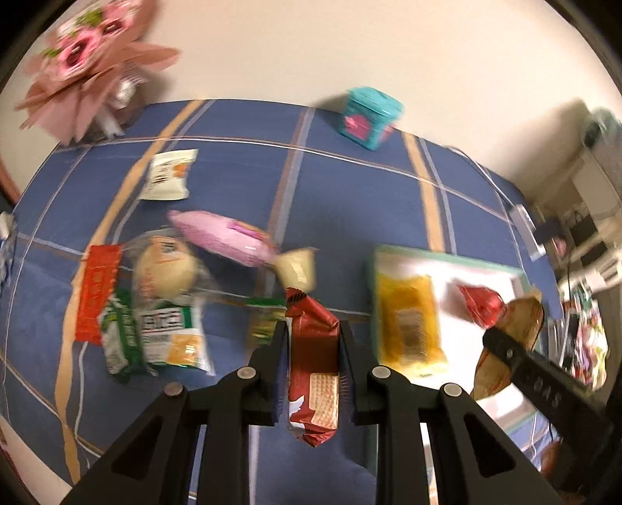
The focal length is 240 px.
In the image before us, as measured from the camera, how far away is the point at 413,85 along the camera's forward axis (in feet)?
1.031

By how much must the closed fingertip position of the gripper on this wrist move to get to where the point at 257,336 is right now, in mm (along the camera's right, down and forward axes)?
(-43, 23, 57)

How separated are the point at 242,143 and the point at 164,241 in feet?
0.670

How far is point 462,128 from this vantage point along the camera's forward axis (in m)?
0.367

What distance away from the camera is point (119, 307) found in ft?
0.513

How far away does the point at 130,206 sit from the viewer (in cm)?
23.4

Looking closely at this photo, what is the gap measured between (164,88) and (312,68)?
309mm

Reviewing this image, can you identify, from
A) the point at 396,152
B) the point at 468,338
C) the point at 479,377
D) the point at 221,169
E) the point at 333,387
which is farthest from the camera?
the point at 396,152

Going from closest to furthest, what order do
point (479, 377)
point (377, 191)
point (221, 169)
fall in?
1. point (479, 377)
2. point (221, 169)
3. point (377, 191)

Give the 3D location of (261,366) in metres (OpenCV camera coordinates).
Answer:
(-0.018, 0.037, 0.083)

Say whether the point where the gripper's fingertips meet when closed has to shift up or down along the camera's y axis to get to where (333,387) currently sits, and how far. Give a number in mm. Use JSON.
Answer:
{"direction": "down", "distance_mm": 21}

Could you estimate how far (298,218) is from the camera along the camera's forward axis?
0.264 meters

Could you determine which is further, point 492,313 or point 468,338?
point 468,338

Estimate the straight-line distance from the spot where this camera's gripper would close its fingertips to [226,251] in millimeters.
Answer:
106

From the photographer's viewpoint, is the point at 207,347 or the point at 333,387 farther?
the point at 207,347

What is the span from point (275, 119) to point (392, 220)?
25.7 cm

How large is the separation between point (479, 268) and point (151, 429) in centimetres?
35.5

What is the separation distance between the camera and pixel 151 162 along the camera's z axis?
26.9 cm

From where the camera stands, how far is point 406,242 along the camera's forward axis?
0.907ft

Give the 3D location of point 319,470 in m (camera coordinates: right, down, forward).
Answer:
(0.008, 0.183, 0.157)

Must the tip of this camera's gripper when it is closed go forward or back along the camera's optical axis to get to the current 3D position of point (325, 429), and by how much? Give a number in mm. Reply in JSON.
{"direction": "back", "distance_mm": 40}

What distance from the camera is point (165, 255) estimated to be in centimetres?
17.0

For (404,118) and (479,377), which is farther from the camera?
(404,118)

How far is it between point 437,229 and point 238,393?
318 mm

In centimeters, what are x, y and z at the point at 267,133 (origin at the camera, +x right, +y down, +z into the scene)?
(-6.5, -20.5, 32.3)

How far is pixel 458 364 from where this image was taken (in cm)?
21.8

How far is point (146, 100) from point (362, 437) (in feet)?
2.250
